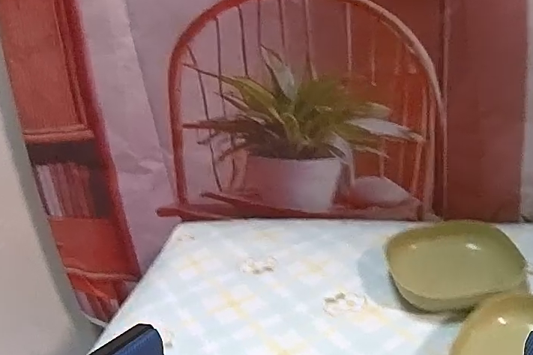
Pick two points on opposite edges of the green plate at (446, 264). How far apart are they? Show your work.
Physical span ≈ 14.7 cm
Edges: (391, 276), (521, 254)
Span in the image = √((521 − 391)² + (276 − 254)²) = 132 px
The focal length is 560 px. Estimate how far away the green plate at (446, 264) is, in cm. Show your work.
Depth = focal length × physical span / span in the image = 560 × 14.7 / 132 = 62.4 cm
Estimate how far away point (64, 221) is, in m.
0.962
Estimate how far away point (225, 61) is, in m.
0.772
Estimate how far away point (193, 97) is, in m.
0.807
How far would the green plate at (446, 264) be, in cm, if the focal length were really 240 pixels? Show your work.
Depth = focal length × physical span / span in the image = 240 × 14.7 / 132 = 26.7 cm
